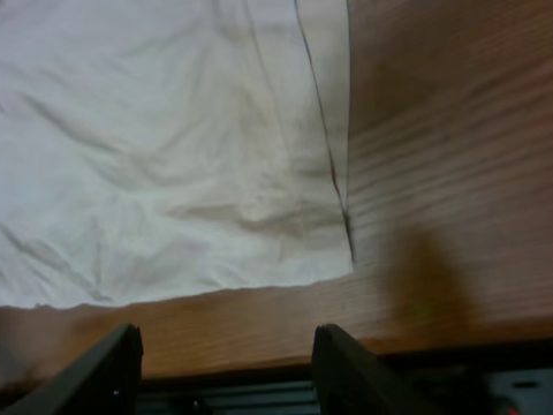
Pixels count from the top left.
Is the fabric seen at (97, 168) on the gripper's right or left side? left
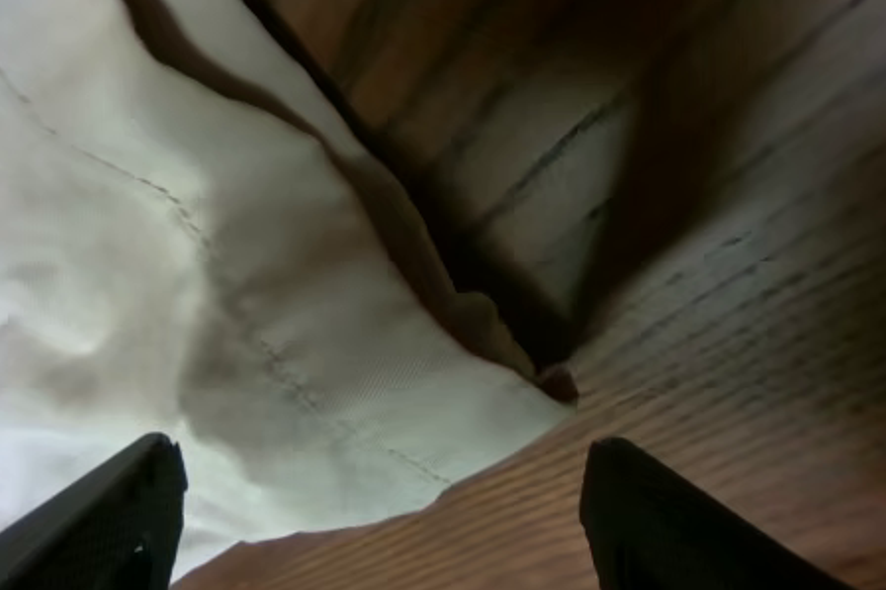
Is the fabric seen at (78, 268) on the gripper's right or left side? left
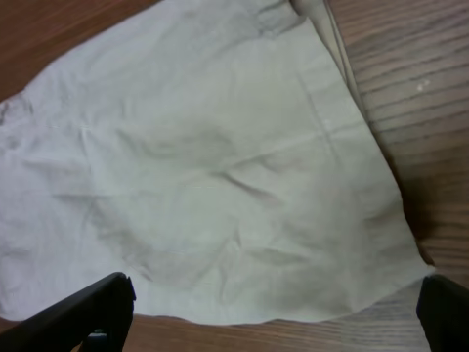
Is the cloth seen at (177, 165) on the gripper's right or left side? left
